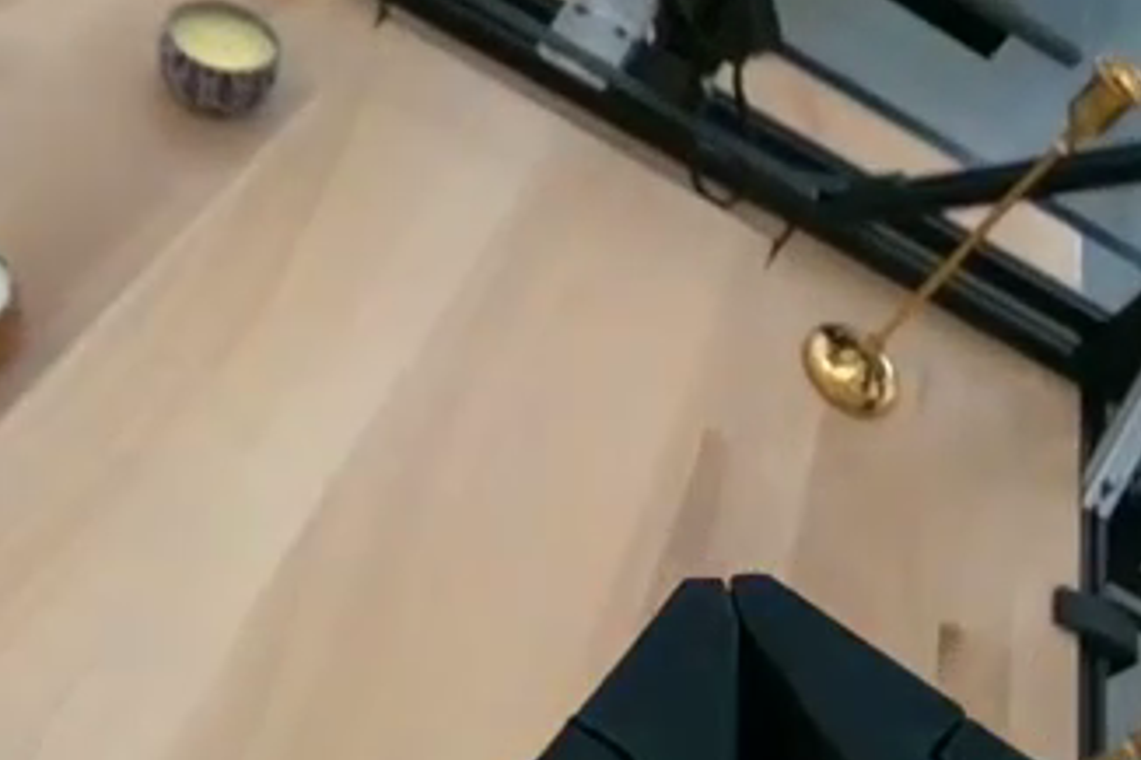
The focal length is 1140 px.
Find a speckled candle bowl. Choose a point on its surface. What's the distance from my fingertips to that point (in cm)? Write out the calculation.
Where the fingertips would meet: at (715, 615), depth ≈ 11.0 cm
Speckled candle bowl: at (218, 40), depth ≈ 62.2 cm
Ahead = object depth - fingertip depth = 62.2 - 11.0 = 51.2 cm
Right of the fingertips ≈ -22.6 cm
Down from the fingertips ≈ -22.7 cm
Distance = √(ahead² + right² + down²) = √(51.2² + (-22.6)² + (-22.7)²) = 60.4 cm
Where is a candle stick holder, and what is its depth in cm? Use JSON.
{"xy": [848, 355], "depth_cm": 71.4}
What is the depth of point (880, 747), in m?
0.070
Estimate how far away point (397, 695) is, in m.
0.323
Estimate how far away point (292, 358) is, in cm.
37.3
